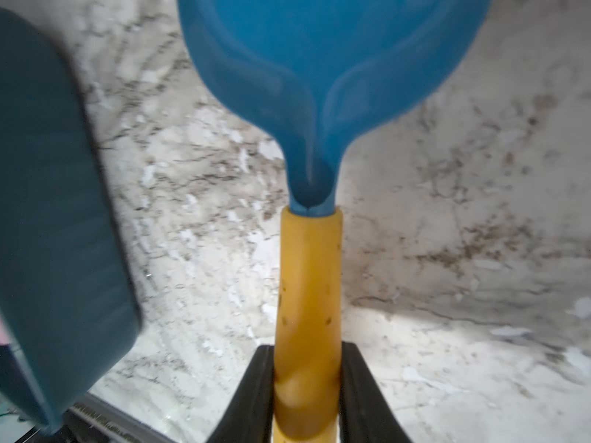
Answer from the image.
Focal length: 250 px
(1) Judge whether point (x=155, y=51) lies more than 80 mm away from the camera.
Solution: yes
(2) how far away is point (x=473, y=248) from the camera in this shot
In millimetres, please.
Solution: 85
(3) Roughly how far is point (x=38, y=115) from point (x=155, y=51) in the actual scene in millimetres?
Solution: 68
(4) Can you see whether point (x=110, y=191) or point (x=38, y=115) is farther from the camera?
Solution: point (x=110, y=191)
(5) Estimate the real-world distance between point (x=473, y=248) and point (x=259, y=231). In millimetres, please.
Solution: 88
